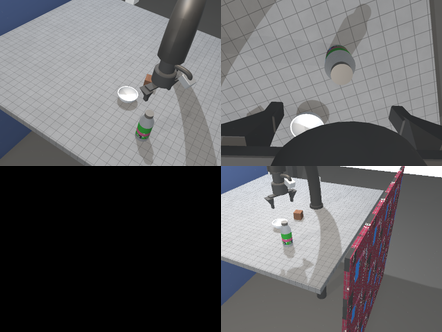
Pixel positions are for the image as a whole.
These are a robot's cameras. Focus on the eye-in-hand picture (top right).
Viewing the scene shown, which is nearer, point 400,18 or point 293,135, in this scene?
point 400,18

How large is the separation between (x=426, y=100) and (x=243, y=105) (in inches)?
17.96

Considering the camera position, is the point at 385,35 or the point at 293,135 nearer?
the point at 385,35

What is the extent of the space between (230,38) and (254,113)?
0.610 ft

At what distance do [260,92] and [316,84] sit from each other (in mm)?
138

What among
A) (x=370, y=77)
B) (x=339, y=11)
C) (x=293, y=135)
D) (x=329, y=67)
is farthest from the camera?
(x=293, y=135)

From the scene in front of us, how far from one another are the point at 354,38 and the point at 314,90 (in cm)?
14.9

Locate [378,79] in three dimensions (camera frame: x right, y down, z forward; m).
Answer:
(0.110, -0.009, 0.326)

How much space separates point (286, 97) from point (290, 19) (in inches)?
6.99

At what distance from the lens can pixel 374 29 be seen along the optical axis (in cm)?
28.6

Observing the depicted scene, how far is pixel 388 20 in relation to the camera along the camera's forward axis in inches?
11.01

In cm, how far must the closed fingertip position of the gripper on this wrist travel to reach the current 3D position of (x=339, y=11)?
22.8

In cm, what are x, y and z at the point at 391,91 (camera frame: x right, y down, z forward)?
(14.6, 2.1, 33.9)

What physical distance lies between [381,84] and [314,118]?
0.187 metres

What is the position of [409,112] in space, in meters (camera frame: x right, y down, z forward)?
(0.203, 0.076, 0.361)

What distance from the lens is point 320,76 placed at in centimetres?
32.4

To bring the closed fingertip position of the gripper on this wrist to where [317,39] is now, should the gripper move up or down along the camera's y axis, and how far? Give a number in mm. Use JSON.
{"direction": "up", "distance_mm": 114}

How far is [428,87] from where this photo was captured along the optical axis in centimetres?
33.5

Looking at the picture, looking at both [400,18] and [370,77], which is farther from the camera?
[370,77]

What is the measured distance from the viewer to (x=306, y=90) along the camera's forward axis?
0.336 metres

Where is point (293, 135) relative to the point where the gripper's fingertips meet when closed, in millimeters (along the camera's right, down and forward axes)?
(-112, 124, 274)

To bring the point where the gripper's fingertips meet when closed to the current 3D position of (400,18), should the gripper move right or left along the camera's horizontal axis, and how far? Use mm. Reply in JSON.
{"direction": "right", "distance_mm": 132}

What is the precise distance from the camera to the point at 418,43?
29.7cm

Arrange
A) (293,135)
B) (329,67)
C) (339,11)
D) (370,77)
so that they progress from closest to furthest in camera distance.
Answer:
(329,67), (339,11), (370,77), (293,135)

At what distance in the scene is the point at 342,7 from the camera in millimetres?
271

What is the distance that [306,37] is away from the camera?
0.291m

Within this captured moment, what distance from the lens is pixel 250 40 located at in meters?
0.293
